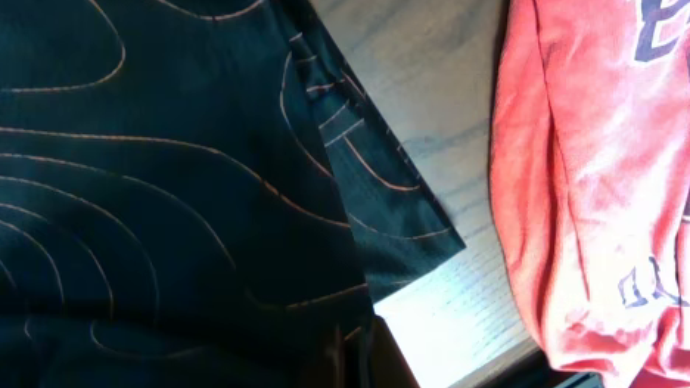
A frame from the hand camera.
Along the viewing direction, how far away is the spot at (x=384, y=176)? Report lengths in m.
The camera is 0.181 metres from the spot at (x=384, y=176).
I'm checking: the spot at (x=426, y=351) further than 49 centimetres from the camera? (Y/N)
N
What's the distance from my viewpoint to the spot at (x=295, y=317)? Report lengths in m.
0.197 metres.
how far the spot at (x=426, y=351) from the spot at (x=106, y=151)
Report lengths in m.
Close to 0.184 metres.
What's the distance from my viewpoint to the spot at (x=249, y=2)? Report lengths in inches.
Maybe 5.4 inches.
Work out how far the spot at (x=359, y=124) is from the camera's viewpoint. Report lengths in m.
Close to 0.167 metres.
